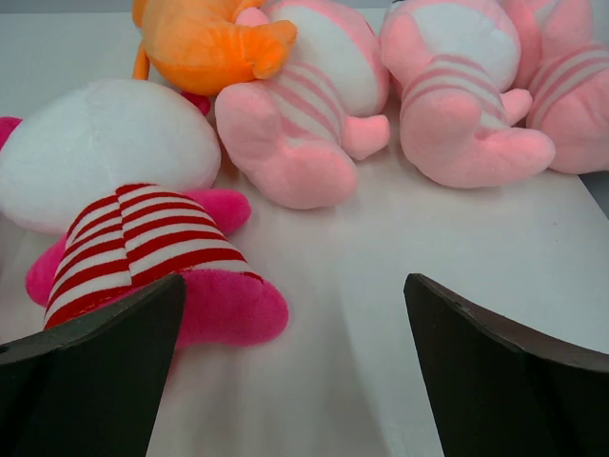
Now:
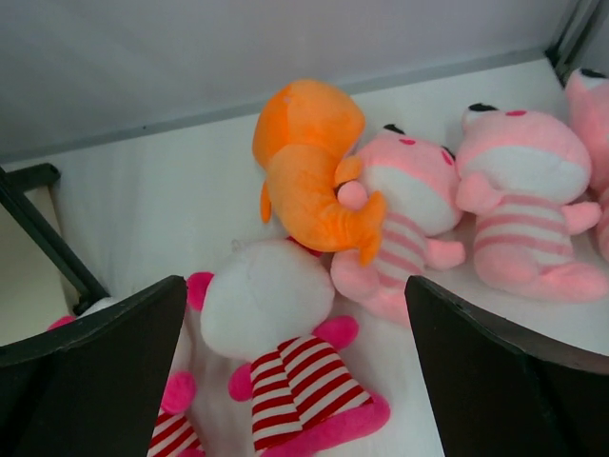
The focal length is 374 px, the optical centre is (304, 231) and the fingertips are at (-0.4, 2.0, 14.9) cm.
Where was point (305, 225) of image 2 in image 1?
[185, 37]
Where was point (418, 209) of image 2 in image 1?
[335, 63]
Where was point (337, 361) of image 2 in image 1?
[209, 221]
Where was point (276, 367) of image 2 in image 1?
[108, 213]
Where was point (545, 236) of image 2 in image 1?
[483, 95]
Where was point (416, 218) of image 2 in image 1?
[332, 74]
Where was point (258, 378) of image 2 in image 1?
[77, 236]
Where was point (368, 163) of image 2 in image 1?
[277, 7]
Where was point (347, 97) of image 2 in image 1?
out of view
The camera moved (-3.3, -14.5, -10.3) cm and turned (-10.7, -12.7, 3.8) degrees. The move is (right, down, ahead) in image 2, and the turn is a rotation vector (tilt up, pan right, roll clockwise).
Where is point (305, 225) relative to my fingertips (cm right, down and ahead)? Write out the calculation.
Same point in image 1: (185, 37)
Lens distortion: small
With the camera's turn undone = (185, 37) rotated by (10.7, 12.7, -3.8) degrees = (247, -42)
Shift in y = -42 - 225 = -267 px
Pixels from centre = -42 - 231 = -273 px
Depth = (focal length * move down - pixels from centre * move ahead) / shift = (374 * (-14.5) - (-273) * (-10.3)) / (-267) = (-5423 - 2811.9) / (-267) = -8234.9 / (-267) = 30.8 cm
Right of the camera = (x - centre x) * depth / focal length = (305 - 304) * 30.8 / 374 = 0.1 cm
Down from the camera = (y - centre y) * depth / focal length = (225 - 231) * 30.8 / 374 = -0.5 cm
Offset = (right, down, depth) - fingertips = (0.1, -0.5, 30.8) - (-0.4, 2.0, 14.9) = (0.5, -2.5, 15.9) cm
Is that point where the fingertips would close? no
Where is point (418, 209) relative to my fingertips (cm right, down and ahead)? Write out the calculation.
Same point in image 1: (335, 63)
Lens distortion: small
With the camera's turn undone = (335, 63) rotated by (10.7, 12.7, -3.8) degrees = (415, -45)
Shift in y = -45 - 209 = -254 px
Pixels from centre = -45 - 231 = -276 px
Depth = (focal length * move down - pixels from centre * move ahead) / shift = (374 * (-14.5) - (-276) * (-10.3)) / (-254) = (-5423 - 2842.8) / (-254) = -8265.8 / (-254) = 32.5 cm
Right of the camera = (x - centre x) * depth / focal length = (418 - 304) * 32.5 / 374 = 9.9 cm
Down from the camera = (y - centre y) * depth / focal length = (209 - 231) * 32.5 / 374 = -1.9 cm
Offset = (right, down, depth) - fingertips = (9.9, -1.9, 32.5) - (-0.4, 2.0, 14.9) = (10.3, -3.9, 17.6) cm
Is that point where the fingertips would close? no
